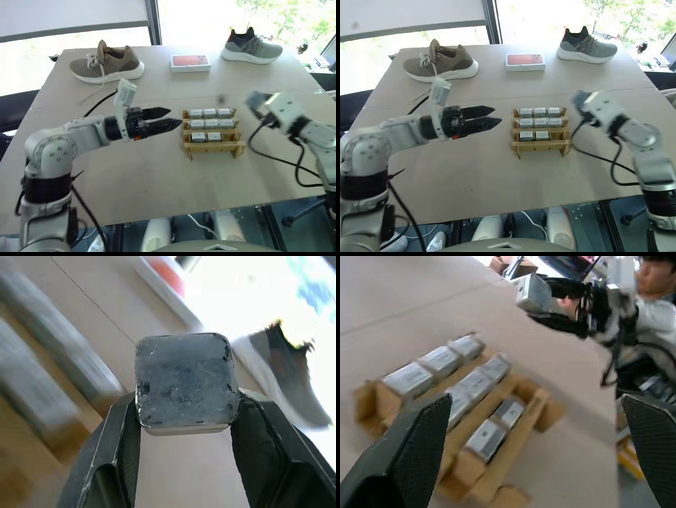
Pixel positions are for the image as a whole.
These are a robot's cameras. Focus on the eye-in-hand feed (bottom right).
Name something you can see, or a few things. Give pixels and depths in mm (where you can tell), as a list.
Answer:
- tray [501,483]
- person [663,268]: 854 mm

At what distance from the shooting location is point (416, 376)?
8.84 inches

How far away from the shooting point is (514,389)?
1.044ft

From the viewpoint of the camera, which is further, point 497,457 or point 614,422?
point 614,422

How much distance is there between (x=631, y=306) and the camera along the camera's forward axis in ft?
1.015

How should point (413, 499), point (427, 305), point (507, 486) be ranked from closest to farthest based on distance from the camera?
point (413, 499) → point (507, 486) → point (427, 305)

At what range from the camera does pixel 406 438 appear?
65 mm

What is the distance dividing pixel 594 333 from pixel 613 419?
0.181 meters

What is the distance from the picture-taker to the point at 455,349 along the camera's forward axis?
282 mm

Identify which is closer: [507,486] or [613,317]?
[507,486]

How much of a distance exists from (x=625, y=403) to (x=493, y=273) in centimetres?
68.1

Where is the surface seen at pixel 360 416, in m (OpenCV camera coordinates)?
(-0.128, 0.030, 0.216)

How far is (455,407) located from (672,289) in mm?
1042

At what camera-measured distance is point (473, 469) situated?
8.03 inches

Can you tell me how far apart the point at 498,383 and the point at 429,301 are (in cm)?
22.7

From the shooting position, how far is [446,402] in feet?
0.317

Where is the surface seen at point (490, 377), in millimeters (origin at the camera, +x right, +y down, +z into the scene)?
(-19, -4, 273)

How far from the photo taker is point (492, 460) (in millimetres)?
213
